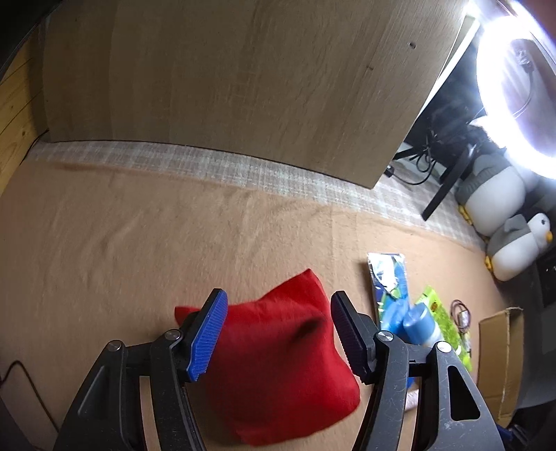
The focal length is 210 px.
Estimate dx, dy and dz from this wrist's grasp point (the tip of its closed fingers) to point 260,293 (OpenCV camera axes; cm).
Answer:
(-1.6, 1.4, 4.8)

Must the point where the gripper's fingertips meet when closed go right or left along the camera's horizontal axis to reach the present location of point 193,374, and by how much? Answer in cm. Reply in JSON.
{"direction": "left", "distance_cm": 3.1}

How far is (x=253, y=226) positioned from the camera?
0.679 feet

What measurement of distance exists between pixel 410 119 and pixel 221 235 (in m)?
0.26

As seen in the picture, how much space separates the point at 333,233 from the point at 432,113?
313 millimetres

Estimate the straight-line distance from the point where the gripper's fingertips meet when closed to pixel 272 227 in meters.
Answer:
0.09

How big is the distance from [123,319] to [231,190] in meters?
0.17

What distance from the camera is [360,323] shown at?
8.6 cm

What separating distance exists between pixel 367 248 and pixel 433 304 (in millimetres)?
124

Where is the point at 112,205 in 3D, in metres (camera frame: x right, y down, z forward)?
(-0.177, -0.033, 0.174)

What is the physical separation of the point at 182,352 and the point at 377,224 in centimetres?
25.4

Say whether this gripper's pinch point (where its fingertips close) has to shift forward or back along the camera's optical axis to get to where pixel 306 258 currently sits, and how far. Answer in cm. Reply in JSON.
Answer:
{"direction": "forward", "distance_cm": 7.5}

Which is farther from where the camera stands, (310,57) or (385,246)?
(385,246)

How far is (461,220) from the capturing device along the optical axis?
1.164ft

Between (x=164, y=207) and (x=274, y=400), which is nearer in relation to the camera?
(x=274, y=400)

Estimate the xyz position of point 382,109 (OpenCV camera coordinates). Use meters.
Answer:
(0.118, -0.147, 0.194)

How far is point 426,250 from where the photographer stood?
0.26m

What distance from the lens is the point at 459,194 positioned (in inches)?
14.71

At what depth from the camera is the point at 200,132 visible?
22.4 cm

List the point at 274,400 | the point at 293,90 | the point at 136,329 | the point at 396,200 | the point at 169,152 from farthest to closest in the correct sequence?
the point at 396,200, the point at 169,152, the point at 293,90, the point at 136,329, the point at 274,400

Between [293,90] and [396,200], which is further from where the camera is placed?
[396,200]

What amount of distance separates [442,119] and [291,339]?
1.362 feet

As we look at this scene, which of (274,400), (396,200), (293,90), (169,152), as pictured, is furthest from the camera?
(396,200)

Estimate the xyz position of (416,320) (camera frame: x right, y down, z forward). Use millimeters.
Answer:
(138, 85, 173)

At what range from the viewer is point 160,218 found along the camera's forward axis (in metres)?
0.18

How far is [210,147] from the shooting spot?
24.1 centimetres

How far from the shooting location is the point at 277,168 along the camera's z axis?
25.7 cm
